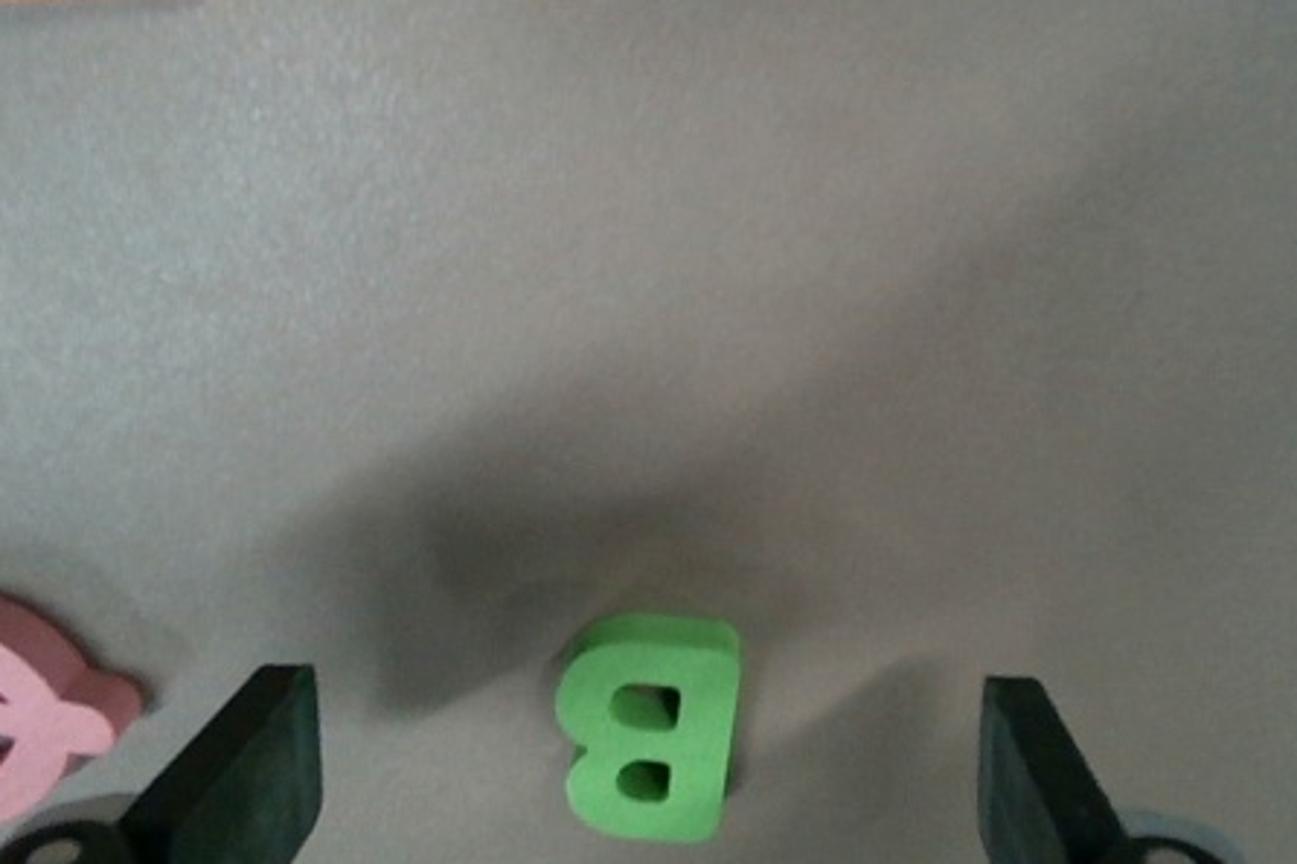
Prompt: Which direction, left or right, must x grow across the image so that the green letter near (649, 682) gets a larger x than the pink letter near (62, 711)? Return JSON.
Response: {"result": "right"}

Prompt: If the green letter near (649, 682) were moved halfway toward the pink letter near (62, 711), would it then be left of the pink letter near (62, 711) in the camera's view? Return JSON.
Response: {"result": "no"}

